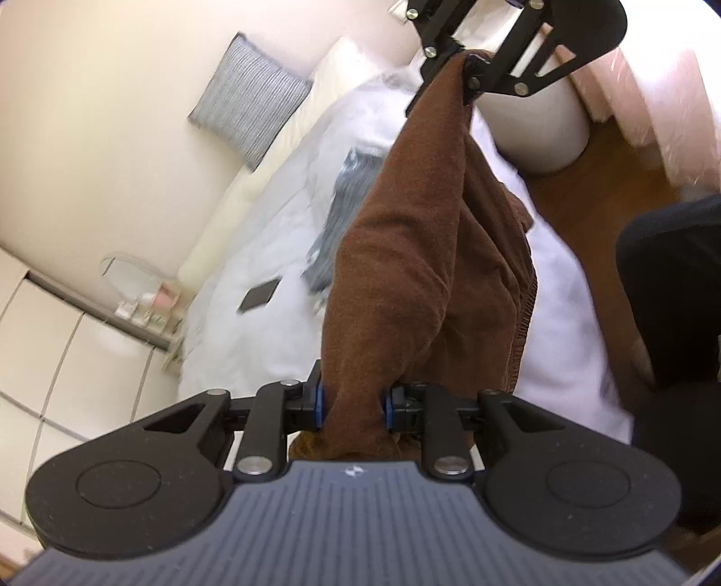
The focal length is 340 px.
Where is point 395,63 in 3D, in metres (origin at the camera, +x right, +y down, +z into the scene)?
(0.163, -0.854, 1.072)

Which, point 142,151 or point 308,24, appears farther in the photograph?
point 142,151

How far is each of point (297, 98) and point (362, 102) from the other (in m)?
0.310

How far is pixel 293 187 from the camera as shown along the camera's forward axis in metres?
1.012

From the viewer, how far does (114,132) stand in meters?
1.151

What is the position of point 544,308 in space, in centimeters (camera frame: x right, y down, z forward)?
(20.9, 2.2, 32.8)

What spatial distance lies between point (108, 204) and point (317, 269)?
5.075 feet

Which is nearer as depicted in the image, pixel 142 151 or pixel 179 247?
pixel 142 151

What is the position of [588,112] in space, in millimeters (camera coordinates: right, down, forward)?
(815, -609, 839)

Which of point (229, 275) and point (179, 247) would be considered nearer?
point (229, 275)

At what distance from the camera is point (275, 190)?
110.3 cm

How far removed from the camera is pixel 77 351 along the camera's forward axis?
5.654 feet

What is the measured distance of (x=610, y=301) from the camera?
2.310 feet

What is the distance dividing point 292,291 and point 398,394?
642 millimetres

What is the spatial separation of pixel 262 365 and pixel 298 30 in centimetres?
115.0

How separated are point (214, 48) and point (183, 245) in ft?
3.413

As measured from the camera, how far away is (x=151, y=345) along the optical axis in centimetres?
218.0

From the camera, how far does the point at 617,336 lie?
65.4cm

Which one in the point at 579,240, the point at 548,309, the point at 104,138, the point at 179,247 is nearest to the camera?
the point at 548,309

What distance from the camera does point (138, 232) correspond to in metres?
1.572

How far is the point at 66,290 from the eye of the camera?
1.820 m

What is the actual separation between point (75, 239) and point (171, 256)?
2.377ft

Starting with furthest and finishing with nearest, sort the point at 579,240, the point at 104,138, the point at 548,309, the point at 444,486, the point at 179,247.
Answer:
the point at 179,247 → the point at 104,138 → the point at 579,240 → the point at 548,309 → the point at 444,486
